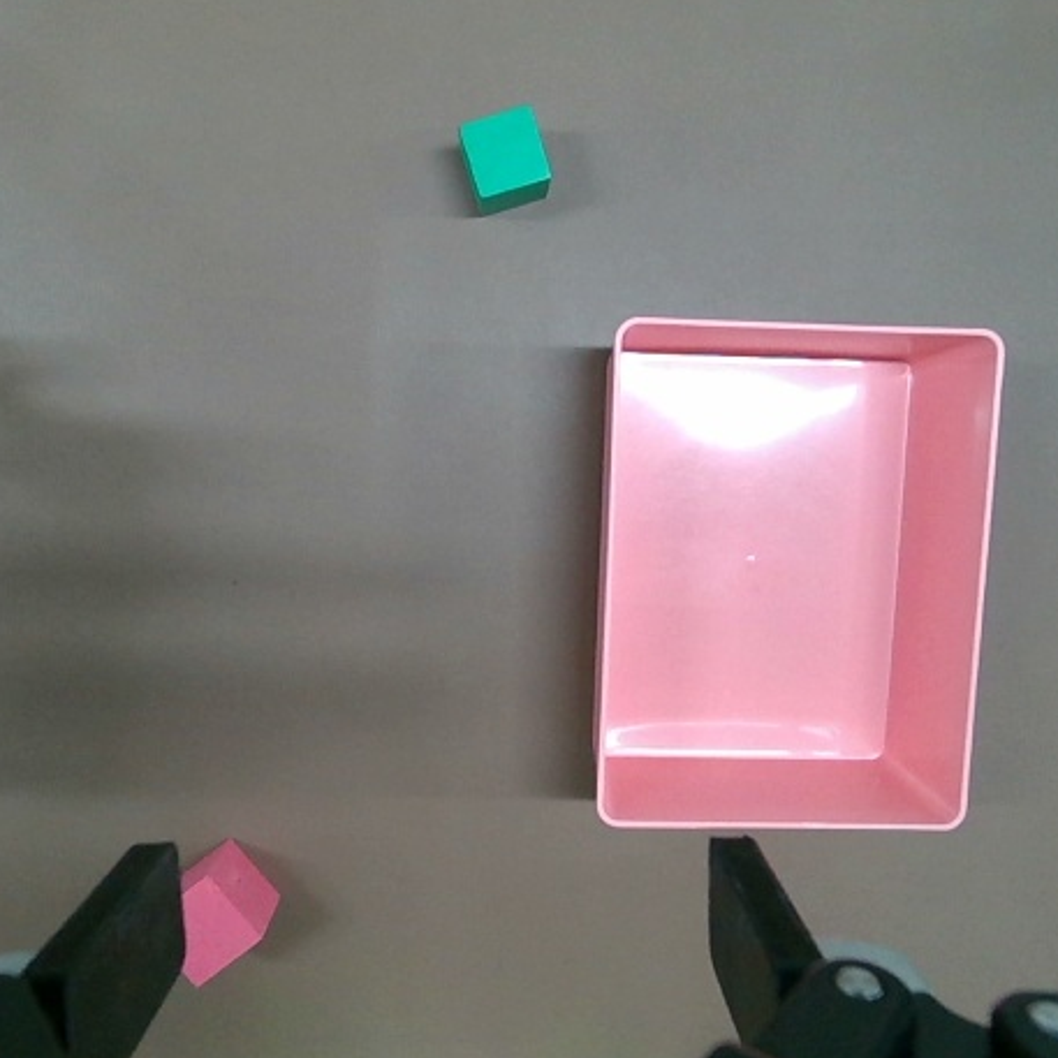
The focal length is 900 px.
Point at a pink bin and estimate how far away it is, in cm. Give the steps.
Position in the image: (802, 487)
Edges: (788, 824), (806, 324)
Size in pixels = sqrt((806 - 788)^2 + (824 - 324)^2) = 500 px
Physical size: about 32.8 cm
Depth = focal length * physical size / size in pixels = 900 * 32.8 / 500 = 59.0 cm
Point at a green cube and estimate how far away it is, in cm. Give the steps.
Position in the image: (503, 147)
Edges: (494, 115), (518, 204)
Size in pixels = sqrt((518 - 494)^2 + (204 - 115)^2) = 92 px
Physical size: about 5.8 cm
Depth = focal length * physical size / size in pixels = 900 * 5.8 / 92 = 56.7 cm
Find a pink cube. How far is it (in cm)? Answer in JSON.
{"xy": [230, 904], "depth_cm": 60.7}
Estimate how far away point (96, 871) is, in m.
0.67
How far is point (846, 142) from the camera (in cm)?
62.8
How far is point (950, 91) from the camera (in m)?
0.62
